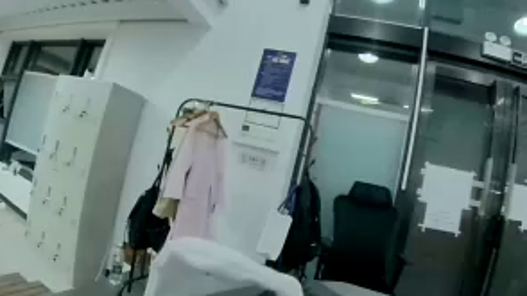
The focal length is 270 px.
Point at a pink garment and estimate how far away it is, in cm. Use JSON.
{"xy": [194, 189], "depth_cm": 172.3}
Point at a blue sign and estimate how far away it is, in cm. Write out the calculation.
Position in the image: (275, 74)
Endpoints: (267, 101), (280, 50)
Size in the image = √((280 − 267)² + (101 − 50)²) = 53 px
Actual size ≈ 46.2 cm
Depth = focal length × actual size / size in the image = 270 × 46.2 / 53 = 235.4 cm
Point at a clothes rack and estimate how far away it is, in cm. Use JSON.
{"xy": [242, 108], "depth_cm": 213.1}
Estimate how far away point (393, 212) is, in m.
2.112
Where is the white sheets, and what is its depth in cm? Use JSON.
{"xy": [445, 200], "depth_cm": 219.8}
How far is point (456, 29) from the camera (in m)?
2.452
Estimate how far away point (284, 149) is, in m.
2.154
